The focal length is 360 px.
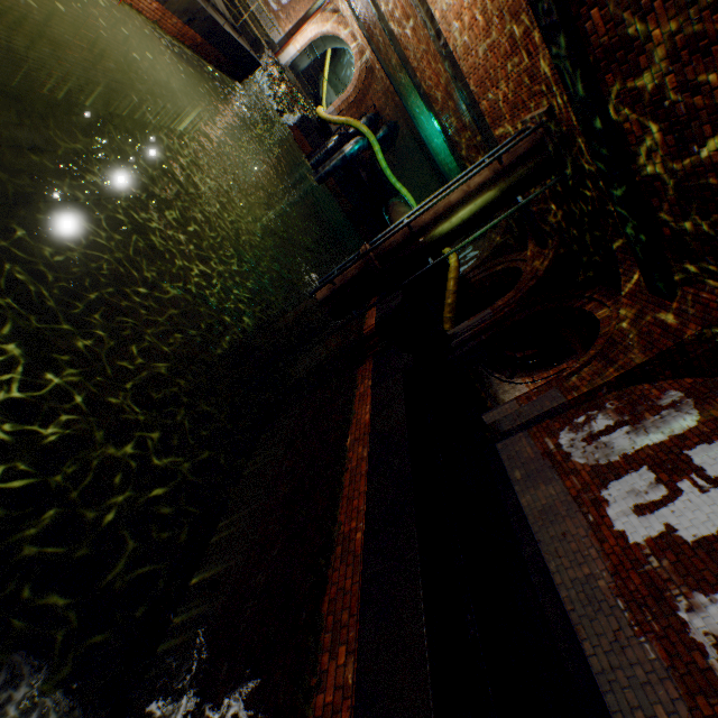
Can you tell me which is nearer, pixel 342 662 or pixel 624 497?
pixel 342 662

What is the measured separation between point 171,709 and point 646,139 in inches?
347

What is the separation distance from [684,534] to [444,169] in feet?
59.8

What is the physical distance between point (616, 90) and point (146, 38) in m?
11.9

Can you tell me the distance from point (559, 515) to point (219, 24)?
15.9 metres

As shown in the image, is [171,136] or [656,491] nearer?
[656,491]

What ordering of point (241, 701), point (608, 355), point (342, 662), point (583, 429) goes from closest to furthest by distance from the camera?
point (342, 662) < point (241, 701) < point (583, 429) < point (608, 355)

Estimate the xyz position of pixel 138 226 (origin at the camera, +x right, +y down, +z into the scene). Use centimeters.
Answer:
(-681, -411, 1109)

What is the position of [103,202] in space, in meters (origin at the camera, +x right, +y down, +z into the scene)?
(-7.35, -4.51, 10.34)

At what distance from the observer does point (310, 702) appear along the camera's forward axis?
3.08m

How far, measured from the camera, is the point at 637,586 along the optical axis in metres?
4.16

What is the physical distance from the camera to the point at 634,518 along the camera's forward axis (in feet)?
15.4

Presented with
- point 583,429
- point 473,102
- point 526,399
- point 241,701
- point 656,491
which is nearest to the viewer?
point 241,701

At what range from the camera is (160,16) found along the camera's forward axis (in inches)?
377

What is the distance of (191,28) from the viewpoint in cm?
1060

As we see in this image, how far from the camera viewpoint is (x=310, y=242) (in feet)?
74.8

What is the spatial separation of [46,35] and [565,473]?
45.3ft

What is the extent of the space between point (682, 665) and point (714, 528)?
1536 mm

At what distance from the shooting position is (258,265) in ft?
57.3

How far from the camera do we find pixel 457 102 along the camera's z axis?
11.4 metres

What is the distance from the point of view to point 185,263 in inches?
490

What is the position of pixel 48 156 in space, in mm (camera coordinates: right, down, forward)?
(-7871, -5138, 9109)

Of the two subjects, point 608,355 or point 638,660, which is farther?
point 608,355
